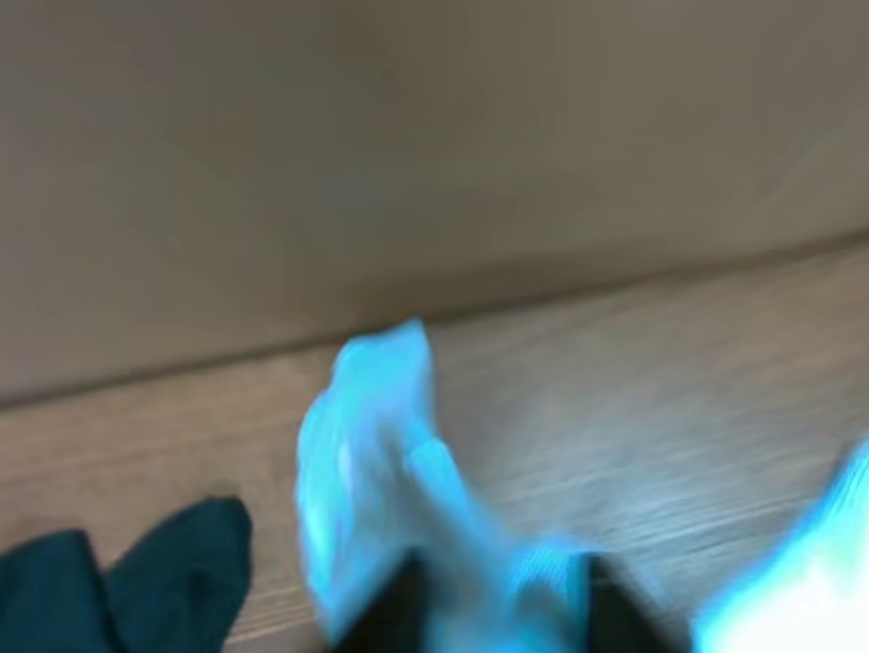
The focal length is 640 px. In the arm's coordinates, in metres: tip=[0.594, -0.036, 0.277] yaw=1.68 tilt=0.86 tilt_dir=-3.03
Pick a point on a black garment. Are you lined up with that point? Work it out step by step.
Black garment: pixel (39, 632)
Spot straight below the gripper: (502, 609)
Offset right in the image ≈ -0.249 m
Offset up in the image ≈ -0.014 m
Image right, in the arm's axes = (cos(yaw), sin(yaw)) = (cos(1.68), sin(1.68)) = (-0.109, 0.994)
Image up, in the arm's axes = (-sin(yaw), cos(yaw)) = (-0.994, -0.109)
Move = offset right × image right + offset up × image up = -0.249 × (-0.109, 0.994) + (-0.014) × (-0.994, -0.109) = (0.041, -0.246) m
Goal = tip + move = (0.594, -0.036) + (0.041, -0.246) = (0.635, -0.282) m
Distance to move = √(0.041² + (-0.246)²) = 0.249 m
Lined up (within 0.02 m)? 0.249 ≥ 0.02, so no
